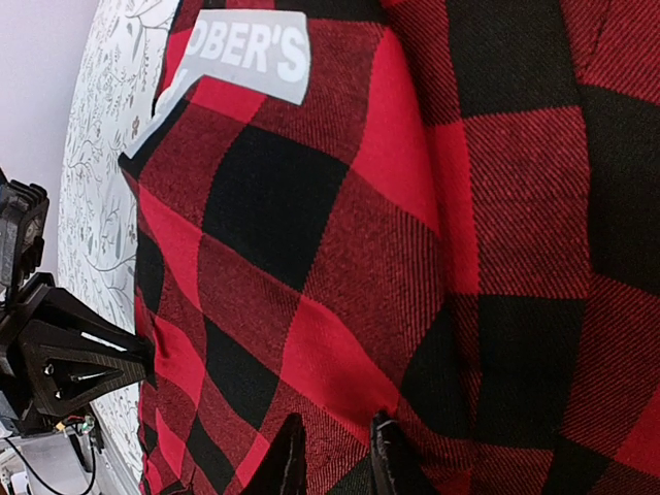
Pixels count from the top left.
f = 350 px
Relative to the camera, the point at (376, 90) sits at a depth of 74 mm.
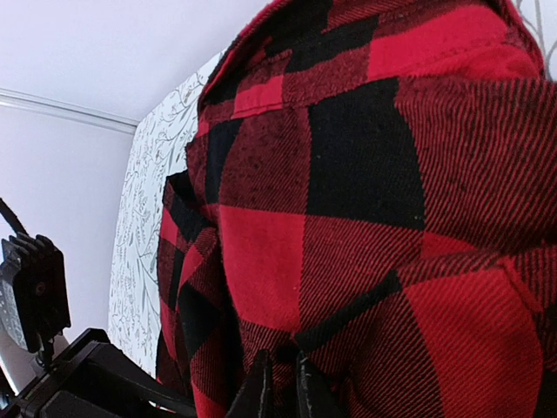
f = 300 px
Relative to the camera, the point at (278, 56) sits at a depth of 105 mm.
